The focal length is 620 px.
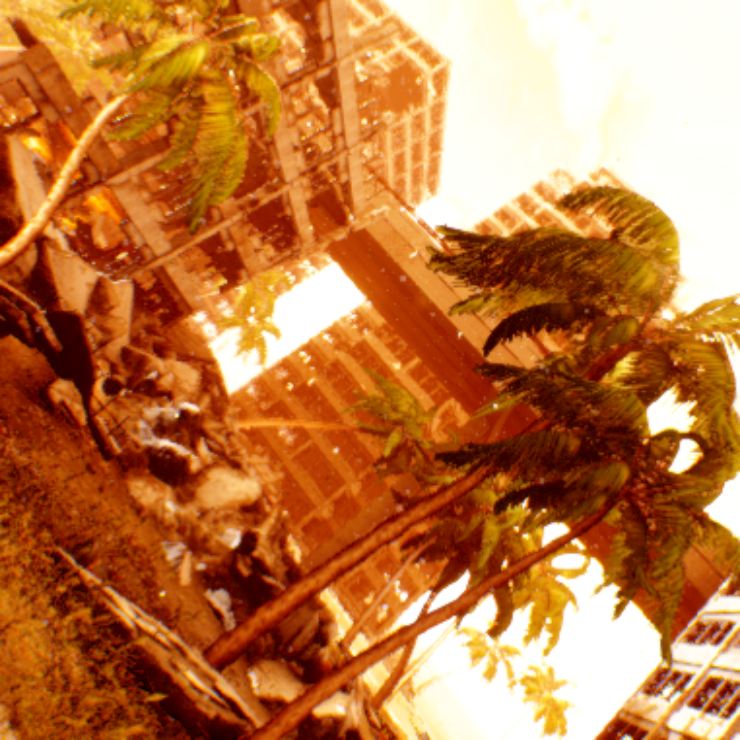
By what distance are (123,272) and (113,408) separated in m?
8.54

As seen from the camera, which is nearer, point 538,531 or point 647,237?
point 647,237

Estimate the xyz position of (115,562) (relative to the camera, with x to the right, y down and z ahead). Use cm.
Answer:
(-438, 329, 1225)

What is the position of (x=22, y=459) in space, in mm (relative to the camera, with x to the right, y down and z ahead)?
(-5729, 1386, 11625)

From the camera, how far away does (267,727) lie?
30.3 ft

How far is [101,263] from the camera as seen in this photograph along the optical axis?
2913cm

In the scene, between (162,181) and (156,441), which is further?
(162,181)

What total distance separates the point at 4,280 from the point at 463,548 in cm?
2302

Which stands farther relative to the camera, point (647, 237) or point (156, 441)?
point (156, 441)

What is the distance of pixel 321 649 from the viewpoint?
15.6 metres

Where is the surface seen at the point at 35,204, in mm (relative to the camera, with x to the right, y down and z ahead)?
(-8640, -4484, 17300)

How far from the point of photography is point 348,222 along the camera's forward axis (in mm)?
33350

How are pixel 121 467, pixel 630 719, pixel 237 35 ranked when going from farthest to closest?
pixel 630 719, pixel 121 467, pixel 237 35

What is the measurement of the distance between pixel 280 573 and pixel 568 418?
9765 millimetres

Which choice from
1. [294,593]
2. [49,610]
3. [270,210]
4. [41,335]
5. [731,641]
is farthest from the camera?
[270,210]

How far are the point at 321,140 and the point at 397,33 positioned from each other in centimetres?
2219

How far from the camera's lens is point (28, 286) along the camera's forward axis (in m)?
17.4

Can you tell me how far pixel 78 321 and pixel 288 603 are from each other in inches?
317

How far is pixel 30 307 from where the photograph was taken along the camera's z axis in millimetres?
12552

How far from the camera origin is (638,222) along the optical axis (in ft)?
35.0

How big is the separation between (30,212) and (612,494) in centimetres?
1543

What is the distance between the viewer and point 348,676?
9477 mm

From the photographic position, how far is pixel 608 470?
8.41 m
